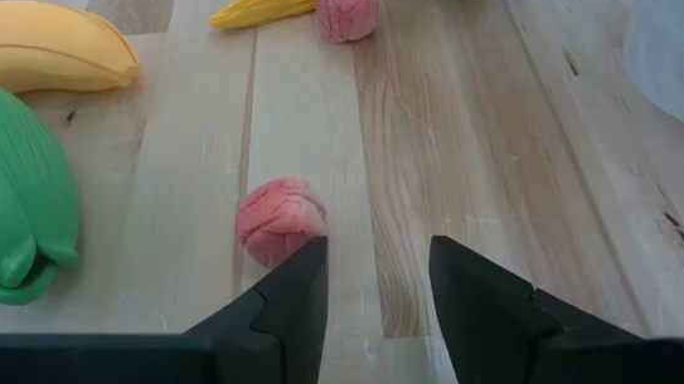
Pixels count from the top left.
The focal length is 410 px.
### Would a small leftward step of the gripper, as seen by the wrist camera, shrink its side-to-side gap to the banana at [35, 45]?
yes

### Suppose the photo is turned upside down. Does the banana at [35, 45] end up nearer the top than the green pod at [8, 205]?
no

### Scrolling through this picture from its upper end, which of the banana at [35, 45] or the green pod at [8, 205] do you come across first?
the banana

### Which border of the image, left or right, is farther from the green pod at [8, 205]?
right

